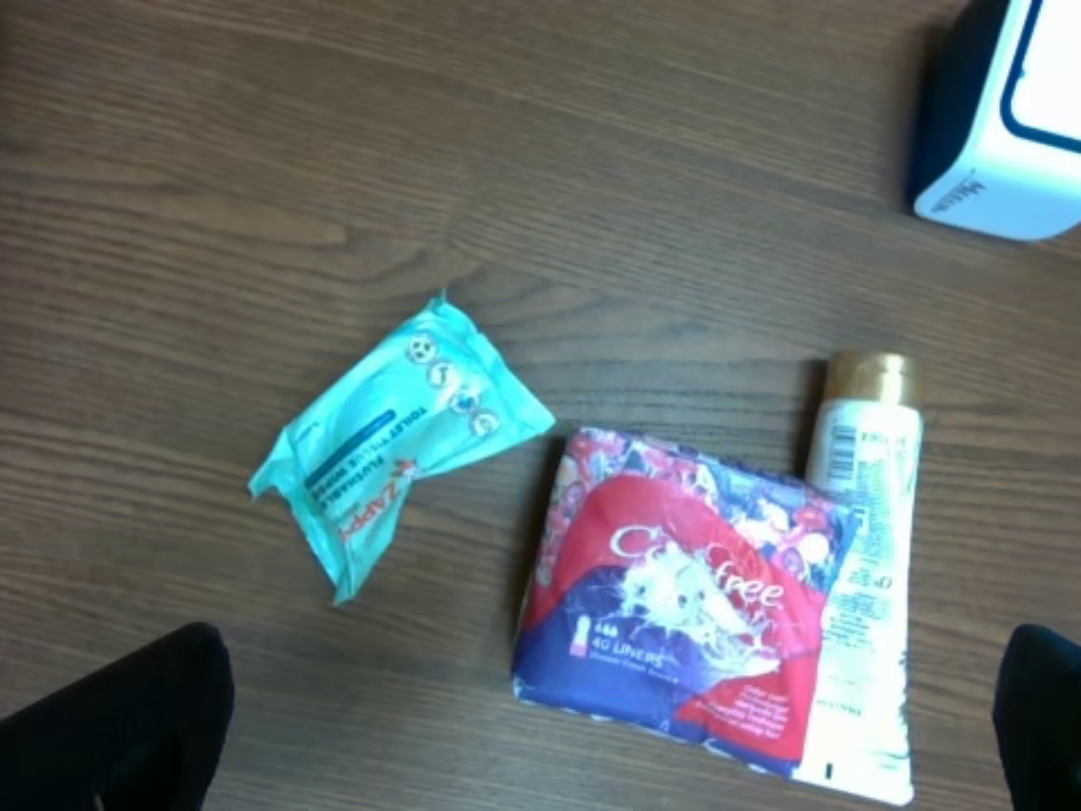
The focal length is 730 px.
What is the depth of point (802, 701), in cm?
30.8
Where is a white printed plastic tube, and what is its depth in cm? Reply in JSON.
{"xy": [870, 420], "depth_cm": 34.0}
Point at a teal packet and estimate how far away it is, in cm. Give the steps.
Location: (429, 406)
Opposite edges: (300, 525), (499, 356)
Size in pixels = √((499 - 300)² + (525 - 356)²) = 261 px
Real size ≈ 12.0 cm
Distance from the camera = focal length × real size / size in pixels = 730 × 12.0 / 261 = 33.6 cm
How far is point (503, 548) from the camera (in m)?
0.357
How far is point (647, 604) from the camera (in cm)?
30.0
